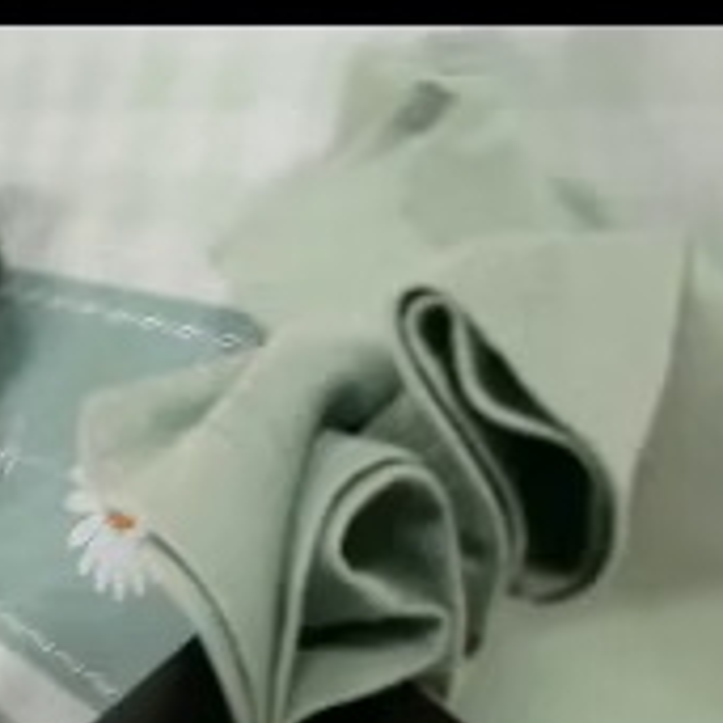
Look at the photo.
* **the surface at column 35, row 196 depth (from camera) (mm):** 726
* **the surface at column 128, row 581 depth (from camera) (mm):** 582
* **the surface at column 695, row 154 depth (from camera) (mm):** 422
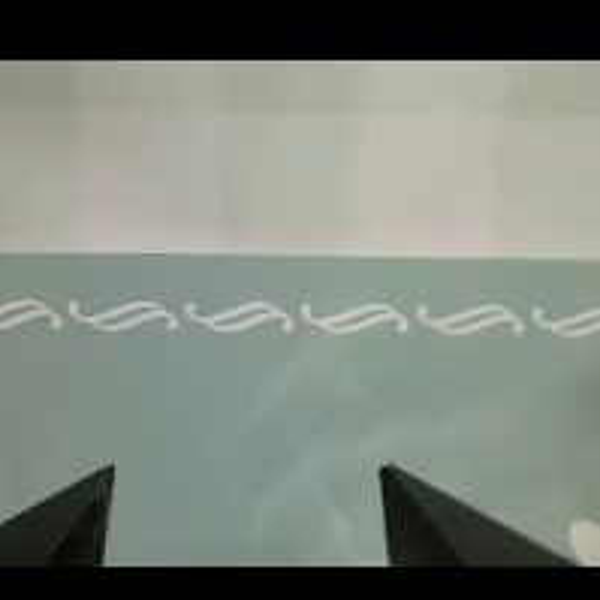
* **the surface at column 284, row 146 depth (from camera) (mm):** 221
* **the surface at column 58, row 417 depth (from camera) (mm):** 231
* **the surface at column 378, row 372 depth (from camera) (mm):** 238
